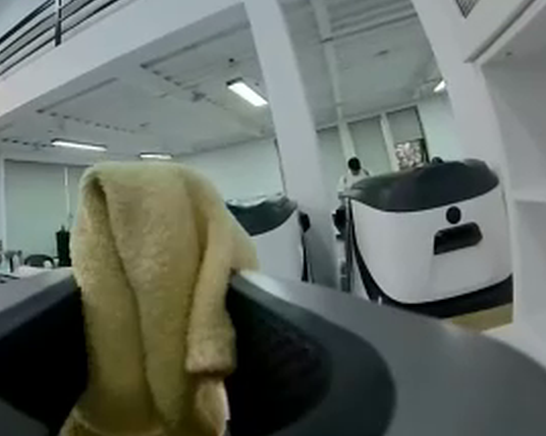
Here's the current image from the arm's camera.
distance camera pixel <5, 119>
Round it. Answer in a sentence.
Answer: From where the picture was taken, pixel <5, 119> is about 2.6 m away.
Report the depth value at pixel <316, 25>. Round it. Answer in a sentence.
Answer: Measured from the camera, pixel <316, 25> is 2.5 m away.
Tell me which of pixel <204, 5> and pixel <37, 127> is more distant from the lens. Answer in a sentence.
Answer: Measured from the camera, the farther of pixel <204, 5> and pixel <37, 127> is pixel <37, 127>.
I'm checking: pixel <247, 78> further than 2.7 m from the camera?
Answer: Yes
